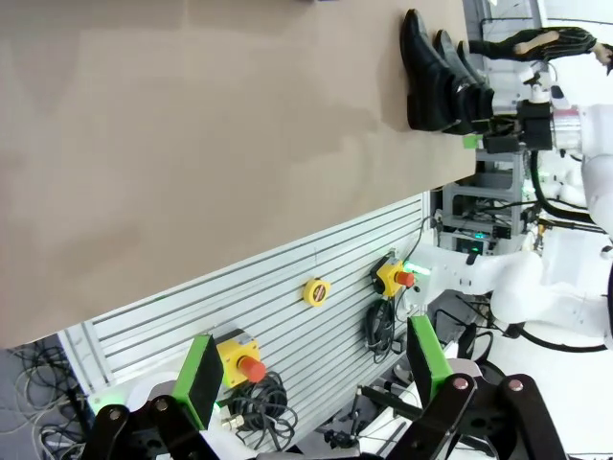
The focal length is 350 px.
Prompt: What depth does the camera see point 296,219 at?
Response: Roughly 51.3 centimeters.

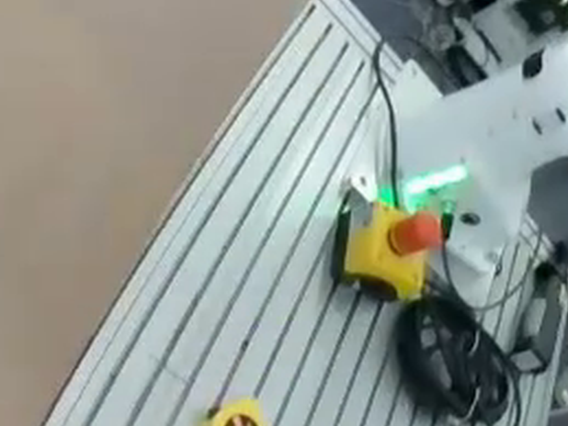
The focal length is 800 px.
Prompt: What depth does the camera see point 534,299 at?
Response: Roughly 101.4 centimeters.

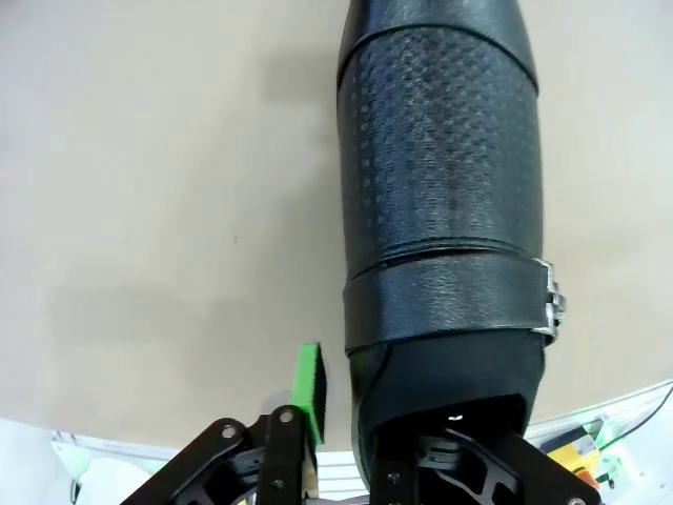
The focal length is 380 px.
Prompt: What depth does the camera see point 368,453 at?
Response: Roughly 9.7 centimeters.

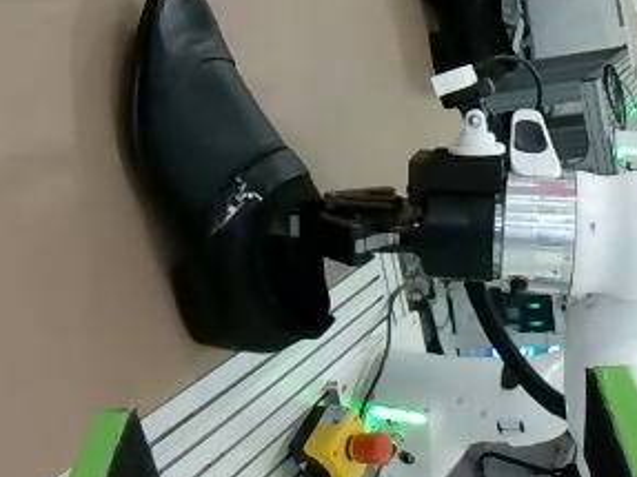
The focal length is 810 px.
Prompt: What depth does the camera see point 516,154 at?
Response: Roughly 54.0 centimeters.

